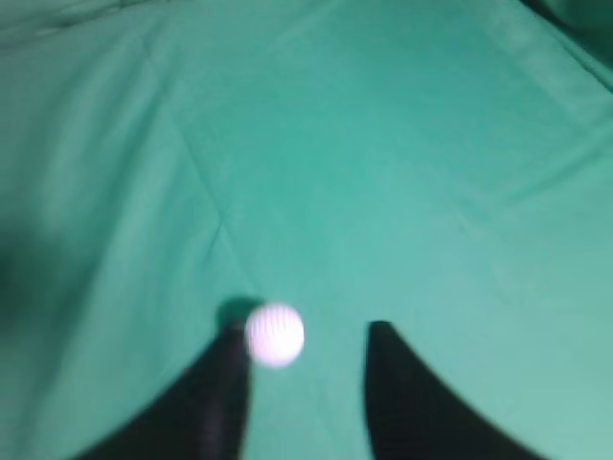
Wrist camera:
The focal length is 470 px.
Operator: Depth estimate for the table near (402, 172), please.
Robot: approximately 16 in
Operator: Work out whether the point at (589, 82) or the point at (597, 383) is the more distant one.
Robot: the point at (589, 82)
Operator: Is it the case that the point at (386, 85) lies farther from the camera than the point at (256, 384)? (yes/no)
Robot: yes
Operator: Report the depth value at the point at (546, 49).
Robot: approximately 18 in
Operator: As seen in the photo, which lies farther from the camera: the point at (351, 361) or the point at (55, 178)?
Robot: the point at (55, 178)
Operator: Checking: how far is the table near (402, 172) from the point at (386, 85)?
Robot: approximately 4 in
